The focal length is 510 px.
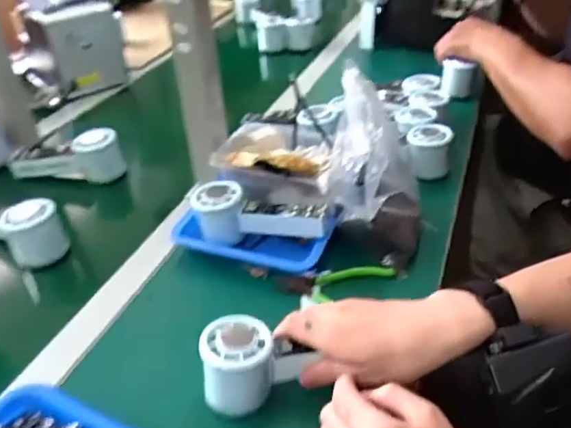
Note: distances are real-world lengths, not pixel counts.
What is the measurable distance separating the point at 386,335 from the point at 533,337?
11.0 cm

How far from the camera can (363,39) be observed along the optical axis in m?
1.166

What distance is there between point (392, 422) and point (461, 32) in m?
0.759

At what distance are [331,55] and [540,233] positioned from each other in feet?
1.851

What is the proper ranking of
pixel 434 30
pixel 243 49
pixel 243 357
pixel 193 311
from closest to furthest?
pixel 243 357, pixel 193 311, pixel 434 30, pixel 243 49

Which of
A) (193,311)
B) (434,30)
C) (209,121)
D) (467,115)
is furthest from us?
(434,30)

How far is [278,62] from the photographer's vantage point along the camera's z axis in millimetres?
1130

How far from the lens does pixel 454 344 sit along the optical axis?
1.315 feet

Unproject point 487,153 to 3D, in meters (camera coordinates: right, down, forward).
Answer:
(0.368, -0.110, 0.922)

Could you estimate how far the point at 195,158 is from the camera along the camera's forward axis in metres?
0.881

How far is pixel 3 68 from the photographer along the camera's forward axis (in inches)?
29.67

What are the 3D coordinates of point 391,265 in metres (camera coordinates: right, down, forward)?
(0.115, 0.056, 0.553)

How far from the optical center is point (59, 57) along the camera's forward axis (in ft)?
3.200

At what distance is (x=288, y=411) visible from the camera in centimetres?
42.9

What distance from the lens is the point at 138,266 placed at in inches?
22.81

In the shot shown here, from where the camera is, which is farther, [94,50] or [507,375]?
[94,50]

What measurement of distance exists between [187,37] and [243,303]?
29.9 centimetres

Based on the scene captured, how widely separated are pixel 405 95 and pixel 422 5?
1.583 feet

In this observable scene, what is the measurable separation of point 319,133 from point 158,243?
253 mm

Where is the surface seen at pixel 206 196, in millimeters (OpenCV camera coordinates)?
(-87, -19, 570)

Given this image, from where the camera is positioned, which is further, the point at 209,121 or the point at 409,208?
the point at 209,121

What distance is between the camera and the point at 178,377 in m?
0.513

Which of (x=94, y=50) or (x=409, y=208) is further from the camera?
(x=94, y=50)
